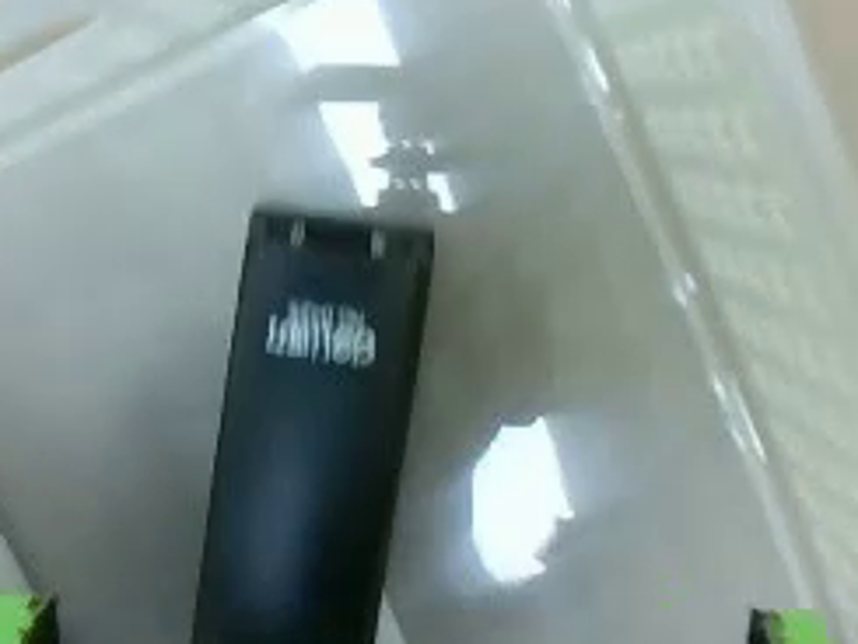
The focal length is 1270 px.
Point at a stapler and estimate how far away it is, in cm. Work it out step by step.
Position in the image: (302, 551)
Endpoints: (204, 550), (384, 575)
Size in pixels = √((384 − 204)² + (575 − 550)²) = 182 px
Physical size ≈ 2.9 cm
Depth = focal length × physical size ÷ size in pixels = 1270 × 2.9 ÷ 182 = 20.2 cm
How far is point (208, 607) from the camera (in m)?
0.197
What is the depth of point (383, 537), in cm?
19.7
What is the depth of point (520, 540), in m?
0.235
